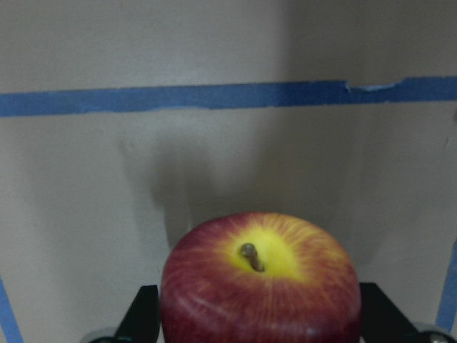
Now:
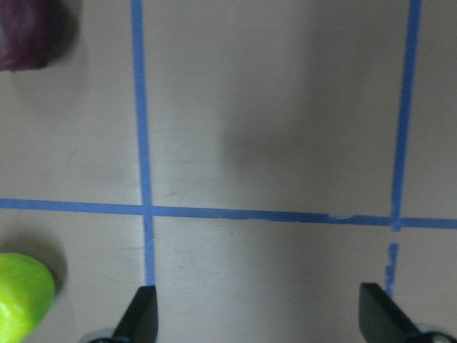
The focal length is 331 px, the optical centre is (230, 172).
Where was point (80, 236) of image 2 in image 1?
out of view
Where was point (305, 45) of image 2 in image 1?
out of view
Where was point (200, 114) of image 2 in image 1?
out of view
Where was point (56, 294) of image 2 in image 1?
out of view
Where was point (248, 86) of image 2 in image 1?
out of view
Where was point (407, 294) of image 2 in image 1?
out of view
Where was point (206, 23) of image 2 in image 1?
out of view
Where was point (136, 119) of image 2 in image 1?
out of view
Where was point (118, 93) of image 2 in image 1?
out of view
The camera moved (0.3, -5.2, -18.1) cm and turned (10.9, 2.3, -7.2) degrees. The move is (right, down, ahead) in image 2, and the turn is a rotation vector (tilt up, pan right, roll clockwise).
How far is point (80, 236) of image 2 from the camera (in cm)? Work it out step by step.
Match in image 1: out of view, so can't triangulate
Depth by eye ≈ 33.1 cm
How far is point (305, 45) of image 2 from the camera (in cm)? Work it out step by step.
Match in image 1: out of view, so can't triangulate
Depth by eye ≈ 29.5 cm
